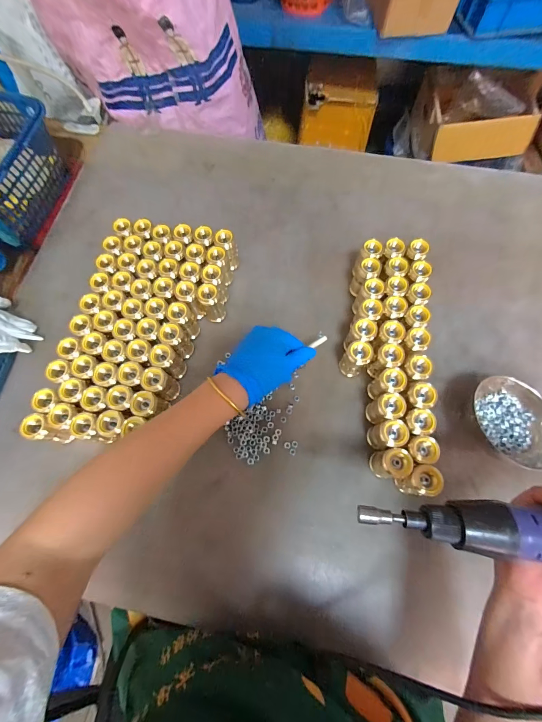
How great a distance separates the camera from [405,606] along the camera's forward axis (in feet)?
1.096

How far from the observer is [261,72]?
3.482 feet

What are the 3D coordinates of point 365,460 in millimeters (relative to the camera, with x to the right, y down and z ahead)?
(122, 129, 382)

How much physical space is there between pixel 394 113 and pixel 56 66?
1.032 m

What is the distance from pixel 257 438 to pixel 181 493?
115mm

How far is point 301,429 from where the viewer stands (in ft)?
1.305

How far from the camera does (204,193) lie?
1.746 feet

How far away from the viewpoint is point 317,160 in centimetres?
55.4

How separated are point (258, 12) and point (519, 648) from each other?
1270 mm

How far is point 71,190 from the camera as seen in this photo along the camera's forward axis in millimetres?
538

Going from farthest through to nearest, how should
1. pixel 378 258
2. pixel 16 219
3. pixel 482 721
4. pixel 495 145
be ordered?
pixel 495 145, pixel 16 219, pixel 378 258, pixel 482 721

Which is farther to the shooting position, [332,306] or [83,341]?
[332,306]

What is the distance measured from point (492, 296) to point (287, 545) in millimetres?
462

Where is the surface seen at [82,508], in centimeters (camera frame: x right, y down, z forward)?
(-15.7, 12.3, 24.6)

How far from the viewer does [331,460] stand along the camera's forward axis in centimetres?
38.2

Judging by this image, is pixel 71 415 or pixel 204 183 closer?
pixel 71 415

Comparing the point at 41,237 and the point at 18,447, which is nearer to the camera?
the point at 18,447

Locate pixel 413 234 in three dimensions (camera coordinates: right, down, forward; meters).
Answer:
(0.232, -0.205, 0.481)

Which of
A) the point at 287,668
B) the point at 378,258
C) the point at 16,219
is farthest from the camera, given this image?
the point at 16,219

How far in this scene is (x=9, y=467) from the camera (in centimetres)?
42.8

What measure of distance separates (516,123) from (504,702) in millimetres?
1306

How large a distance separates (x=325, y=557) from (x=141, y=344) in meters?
0.344

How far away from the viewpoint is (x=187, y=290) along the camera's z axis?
415mm
